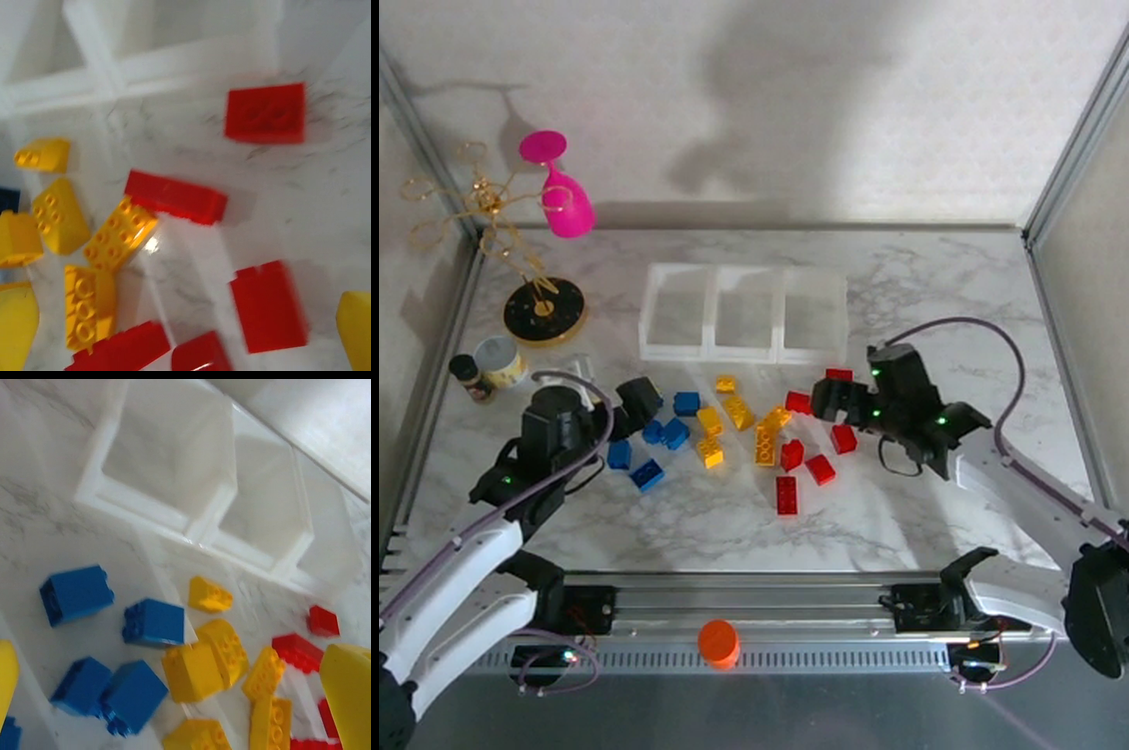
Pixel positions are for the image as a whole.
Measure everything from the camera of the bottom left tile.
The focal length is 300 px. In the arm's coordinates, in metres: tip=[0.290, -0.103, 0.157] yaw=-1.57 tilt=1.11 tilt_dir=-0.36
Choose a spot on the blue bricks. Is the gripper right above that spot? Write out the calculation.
Blue bricks: at (78, 594)
Spot straight below the gripper: (42, 687)
Offset right in the picture ≈ 0.004 m
Offset up in the picture ≈ 0.058 m
Picture right, in the arm's axes = (cos(yaw), sin(yaw)) = (cos(-1.57), sin(-1.57)) = (0.001, -1.000)
Picture up, in the arm's axes = (-sin(yaw), cos(yaw)) = (1.000, 0.001)
Move = offset right × picture right + offset up × picture up = 0.004 × (0.001, -1.000) + 0.058 × (1.000, 0.001) = (0.058, -0.004) m
Goal = tip + move = (0.290, -0.103) + (0.058, -0.004) = (0.348, -0.107) m
Distance to move = √(0.058² + (-0.004)²) = 0.058 m
Lined up (within 0.02 m)? 0.058 ≥ 0.02, so no
